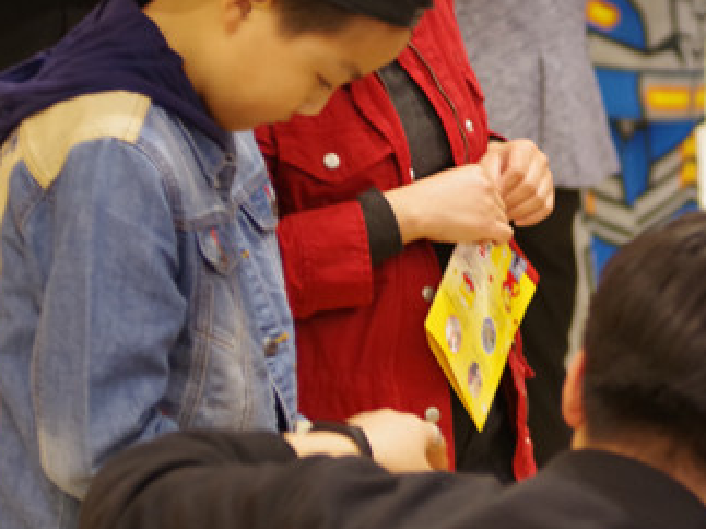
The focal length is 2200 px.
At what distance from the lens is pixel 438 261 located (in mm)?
2569

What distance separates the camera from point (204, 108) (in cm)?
207

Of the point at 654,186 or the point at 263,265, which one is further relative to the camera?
the point at 654,186

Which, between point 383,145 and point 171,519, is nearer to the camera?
point 171,519

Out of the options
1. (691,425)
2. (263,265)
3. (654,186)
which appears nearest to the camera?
(691,425)

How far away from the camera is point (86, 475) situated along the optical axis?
1.95 metres

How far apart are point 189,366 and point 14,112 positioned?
282 mm

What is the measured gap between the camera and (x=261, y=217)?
2.19 meters

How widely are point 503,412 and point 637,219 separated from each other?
108 inches

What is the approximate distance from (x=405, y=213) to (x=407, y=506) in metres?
0.91

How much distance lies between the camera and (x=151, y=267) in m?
1.96

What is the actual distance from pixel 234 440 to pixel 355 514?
0.74ft

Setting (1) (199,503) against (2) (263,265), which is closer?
(1) (199,503)

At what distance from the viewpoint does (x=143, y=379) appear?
1.96 metres

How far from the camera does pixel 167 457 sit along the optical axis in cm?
171

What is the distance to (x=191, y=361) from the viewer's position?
205cm

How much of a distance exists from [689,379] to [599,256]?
13.1ft

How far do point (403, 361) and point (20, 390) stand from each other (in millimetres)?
597

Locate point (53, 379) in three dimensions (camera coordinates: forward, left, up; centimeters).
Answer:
(196, 26, -10)

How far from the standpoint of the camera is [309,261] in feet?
7.97

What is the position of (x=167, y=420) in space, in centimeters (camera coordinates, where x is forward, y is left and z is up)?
(201, 17, -14)

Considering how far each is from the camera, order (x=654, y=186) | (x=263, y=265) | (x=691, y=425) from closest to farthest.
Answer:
(x=691, y=425)
(x=263, y=265)
(x=654, y=186)

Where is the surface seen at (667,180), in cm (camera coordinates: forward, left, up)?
(538, -77, 21)
